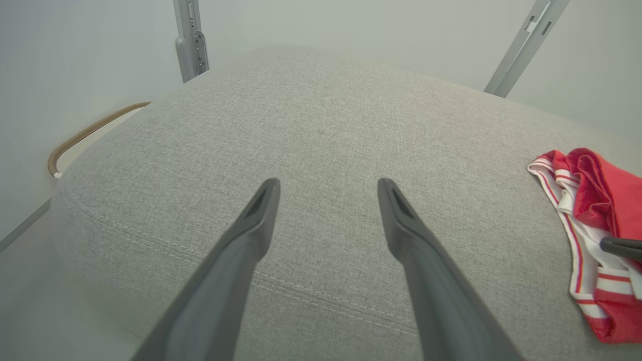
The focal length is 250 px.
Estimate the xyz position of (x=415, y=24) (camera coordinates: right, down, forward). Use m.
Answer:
(0.269, -0.421, 0.681)

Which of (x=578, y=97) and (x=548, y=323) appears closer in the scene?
(x=548, y=323)

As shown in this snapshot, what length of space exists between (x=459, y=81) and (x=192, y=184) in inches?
32.19

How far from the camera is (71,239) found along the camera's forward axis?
188 mm

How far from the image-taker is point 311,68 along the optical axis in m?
0.392

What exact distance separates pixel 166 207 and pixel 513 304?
0.906 feet

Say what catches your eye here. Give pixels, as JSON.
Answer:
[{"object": "garment", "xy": [602, 200]}]

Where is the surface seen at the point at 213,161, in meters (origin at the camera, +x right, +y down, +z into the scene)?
(-0.096, -0.010, 0.219)

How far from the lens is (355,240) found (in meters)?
0.191

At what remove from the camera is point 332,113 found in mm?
294

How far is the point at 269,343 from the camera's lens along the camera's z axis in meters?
0.177

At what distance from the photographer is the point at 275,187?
9.7cm

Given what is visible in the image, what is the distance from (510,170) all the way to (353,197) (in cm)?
19.0

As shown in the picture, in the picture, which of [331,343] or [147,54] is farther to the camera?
[147,54]

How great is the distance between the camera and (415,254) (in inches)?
2.77

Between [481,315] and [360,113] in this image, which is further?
[360,113]

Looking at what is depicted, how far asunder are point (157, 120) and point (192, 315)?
0.855 feet

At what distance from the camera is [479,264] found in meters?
0.189
